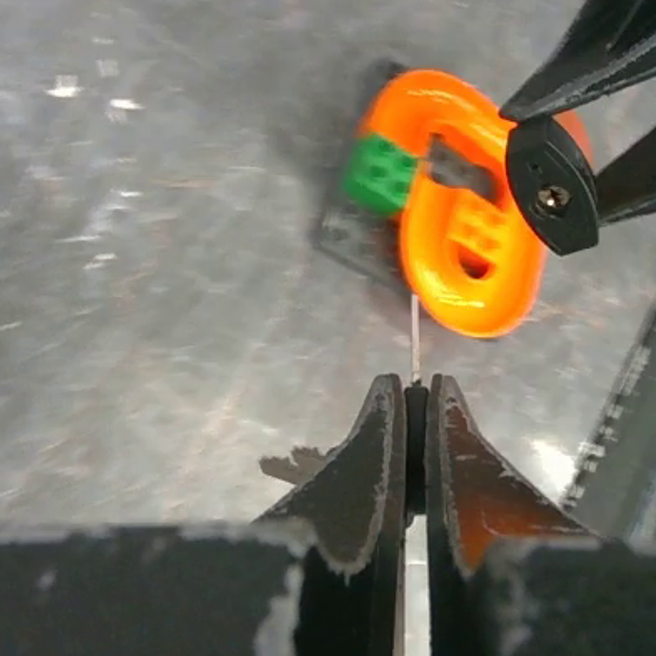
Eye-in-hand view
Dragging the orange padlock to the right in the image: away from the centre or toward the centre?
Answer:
away from the centre
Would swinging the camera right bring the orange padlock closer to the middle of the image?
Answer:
yes
